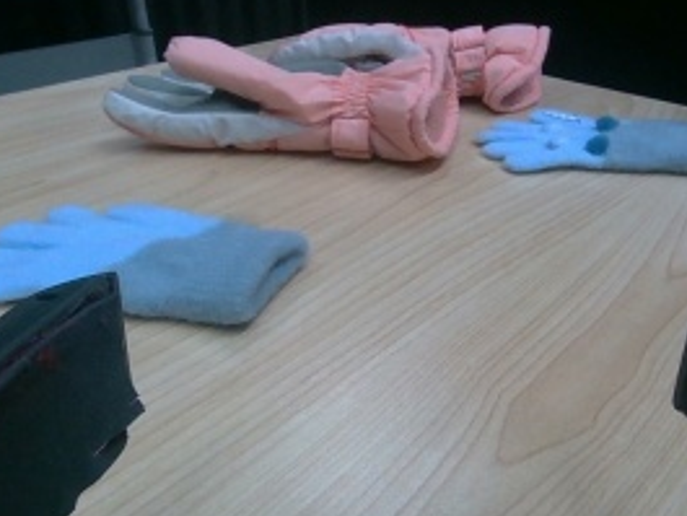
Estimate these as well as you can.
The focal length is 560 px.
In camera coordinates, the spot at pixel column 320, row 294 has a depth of 22.3 cm.
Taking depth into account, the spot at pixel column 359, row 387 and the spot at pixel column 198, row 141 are 21.3 cm apart.
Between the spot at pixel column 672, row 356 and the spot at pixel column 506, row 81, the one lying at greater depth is the spot at pixel column 506, row 81.
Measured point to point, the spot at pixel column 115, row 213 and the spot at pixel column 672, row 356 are 23.8 cm apart.
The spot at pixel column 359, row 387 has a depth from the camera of 18.0 cm.
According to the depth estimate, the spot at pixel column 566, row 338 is 19.9 cm from the camera.
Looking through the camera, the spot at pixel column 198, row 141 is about 33.7 cm away.
